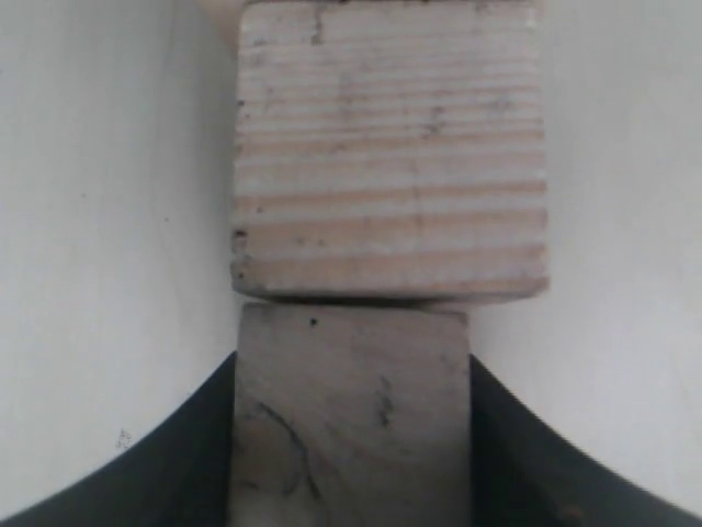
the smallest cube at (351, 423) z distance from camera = 84 mm.
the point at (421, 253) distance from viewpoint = 81 mm.
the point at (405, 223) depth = 82 mm.
